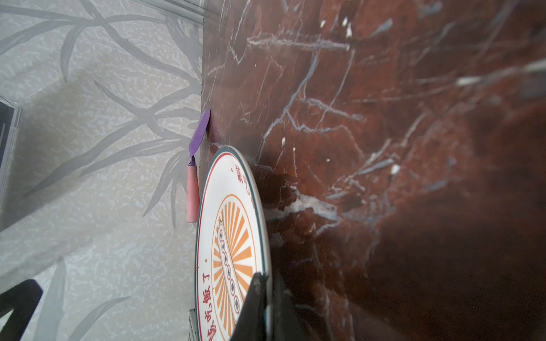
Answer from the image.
Could you check which is nearer to the camera, the spot at (369, 303) or the spot at (92, 43)?
1: the spot at (369, 303) 2: the spot at (92, 43)
-> 1
Depth reading at the spot at (261, 158)?
1: 114.6cm 2: 29.3cm 3: 14.8cm 4: 57.9cm
-> 3
is the spot at (184, 66) more distant from the lens than the spot at (330, 297)
1: No 2: Yes
-> 2
camera to the spot at (99, 243) distance pls
1: 20.2cm 2: 40.5cm
-> 2
